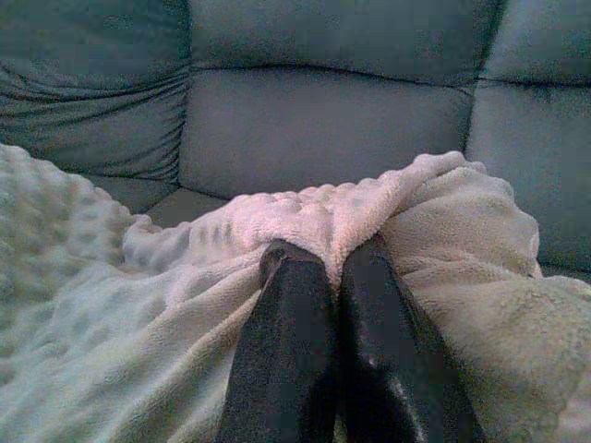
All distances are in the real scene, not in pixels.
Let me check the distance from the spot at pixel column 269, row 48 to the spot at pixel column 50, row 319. 652 millimeters
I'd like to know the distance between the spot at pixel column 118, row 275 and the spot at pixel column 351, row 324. 122 millimeters
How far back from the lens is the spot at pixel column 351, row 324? 65 millimeters
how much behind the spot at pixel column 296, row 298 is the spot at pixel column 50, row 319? 67 millimeters
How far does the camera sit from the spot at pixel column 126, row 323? 115 millimeters
